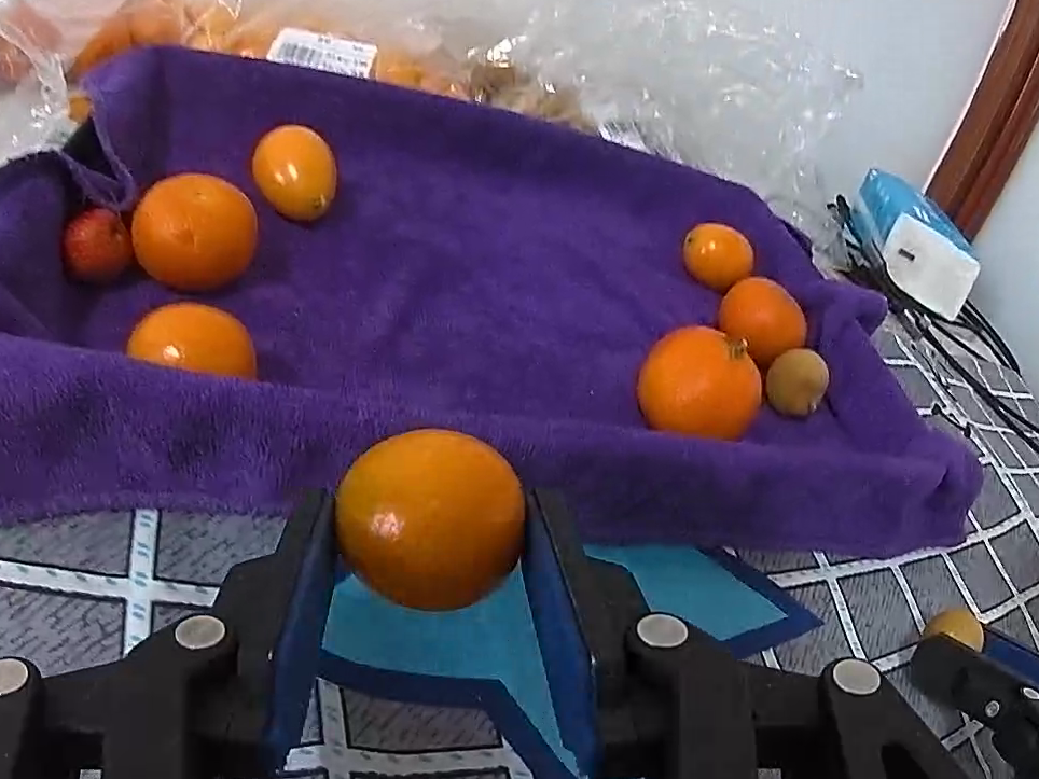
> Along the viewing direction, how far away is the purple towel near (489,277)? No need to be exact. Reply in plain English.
The camera sees the purple towel near (489,277) at a depth of 25 cm.
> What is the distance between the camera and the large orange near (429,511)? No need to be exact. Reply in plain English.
The large orange near (429,511) lies at roughly 10 cm from the camera.
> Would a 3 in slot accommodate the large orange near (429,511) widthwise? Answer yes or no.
Yes
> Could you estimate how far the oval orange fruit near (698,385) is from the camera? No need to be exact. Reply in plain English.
From the lens, the oval orange fruit near (698,385) is about 19 cm away.
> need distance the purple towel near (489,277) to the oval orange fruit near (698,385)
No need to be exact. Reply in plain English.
Taking depth into account, the purple towel near (489,277) and the oval orange fruit near (698,385) are 9 cm apart.
